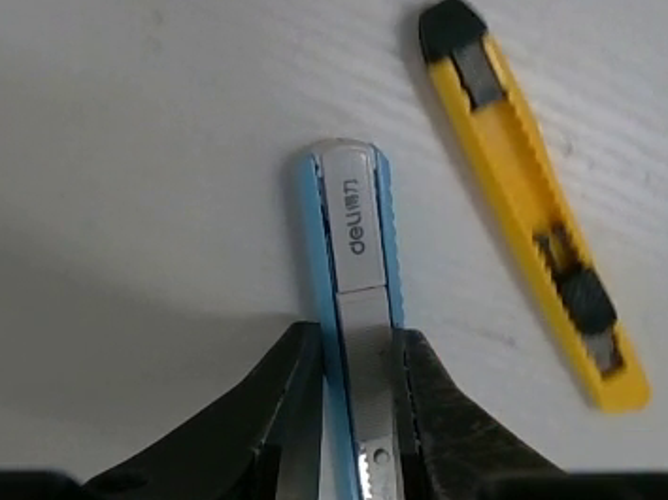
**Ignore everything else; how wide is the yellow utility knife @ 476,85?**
approx. 14 mm

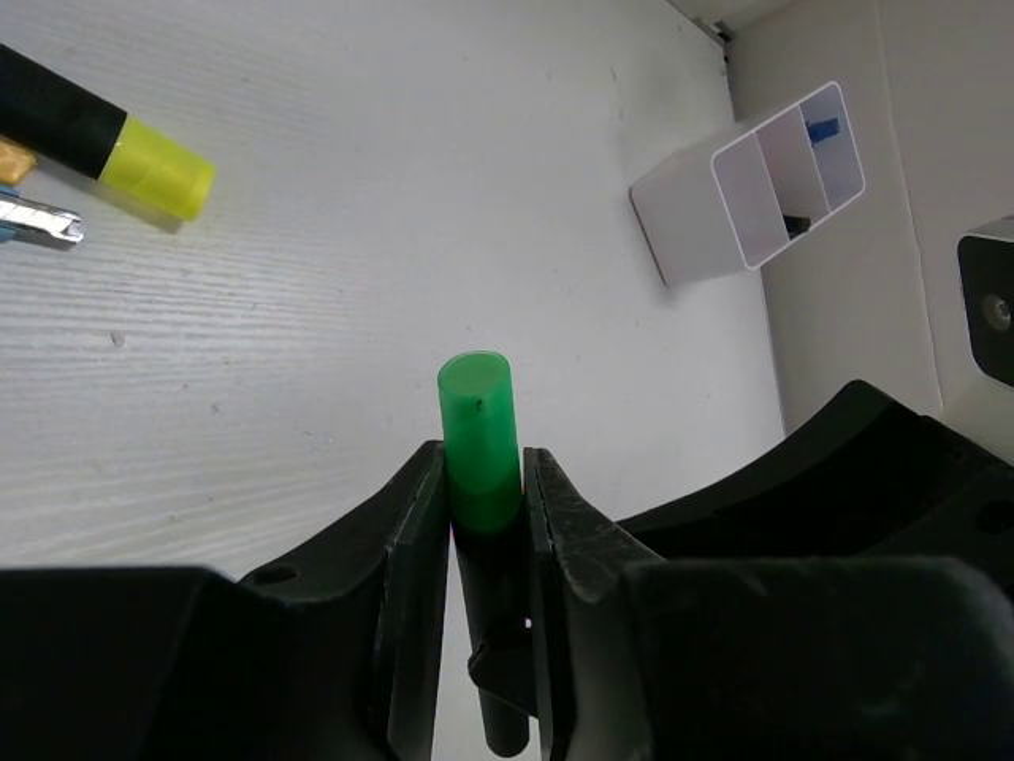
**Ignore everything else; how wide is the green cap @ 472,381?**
approx. 14 mm

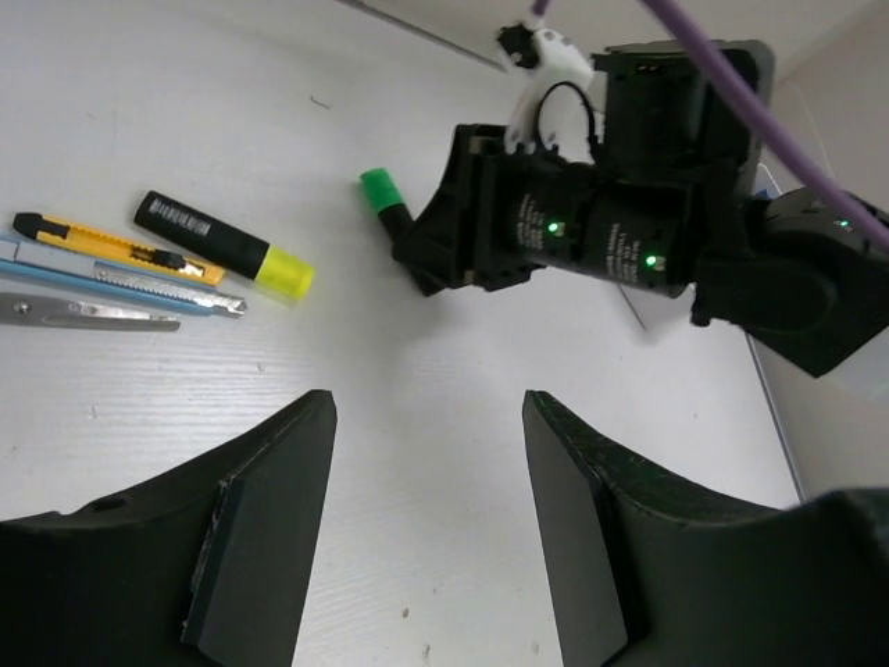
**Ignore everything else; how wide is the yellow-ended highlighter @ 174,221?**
approx. 25 mm

